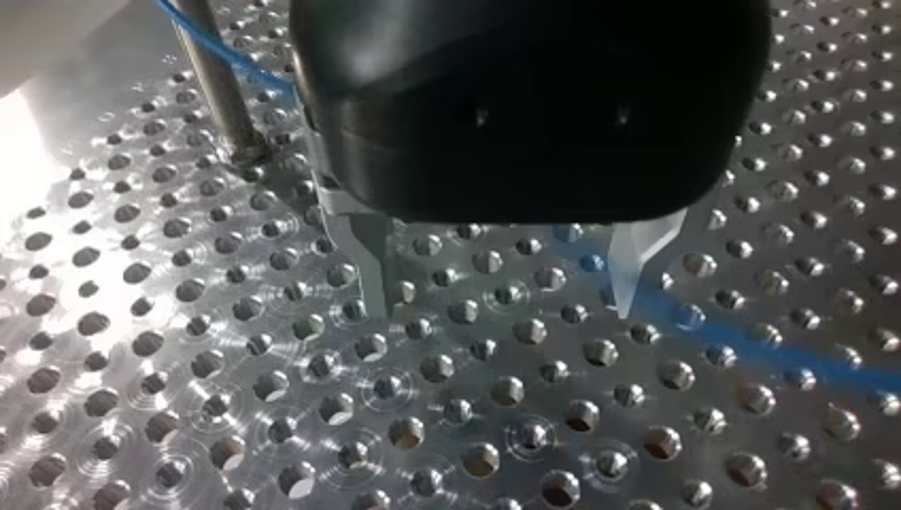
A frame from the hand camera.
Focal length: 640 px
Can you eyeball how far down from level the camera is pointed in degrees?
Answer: 50
